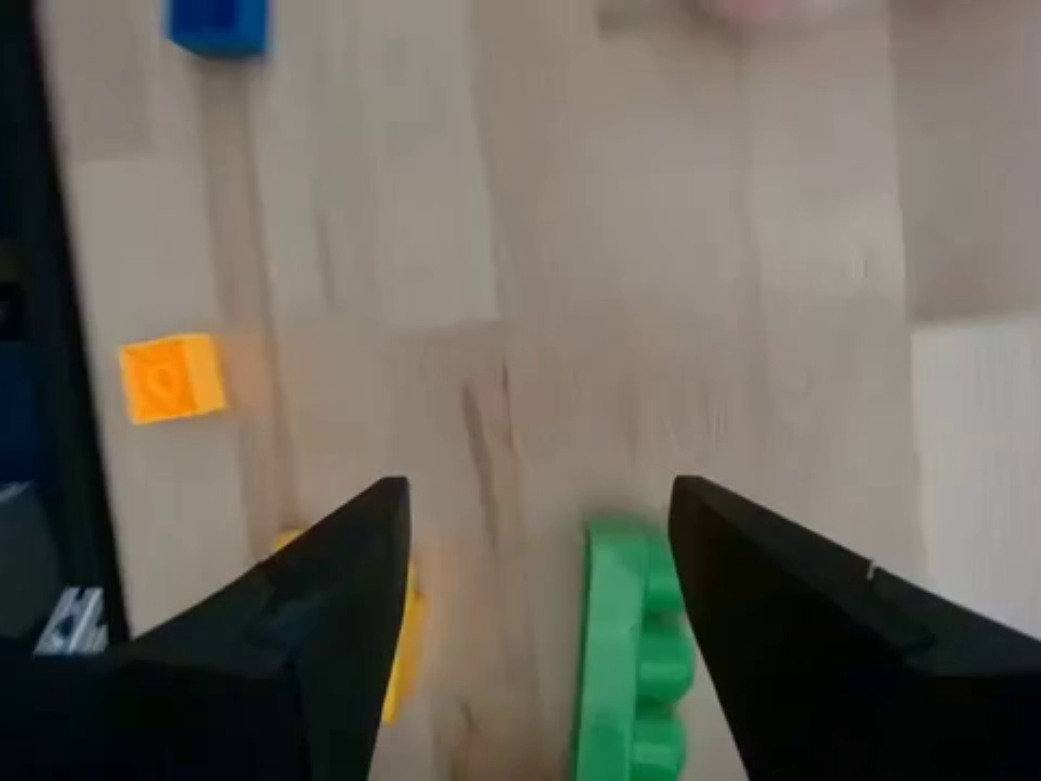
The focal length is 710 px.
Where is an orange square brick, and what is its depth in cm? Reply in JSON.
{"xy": [170, 369], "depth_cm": 28.0}
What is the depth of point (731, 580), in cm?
9.3
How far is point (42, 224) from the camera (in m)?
0.31
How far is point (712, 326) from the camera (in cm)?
25.4
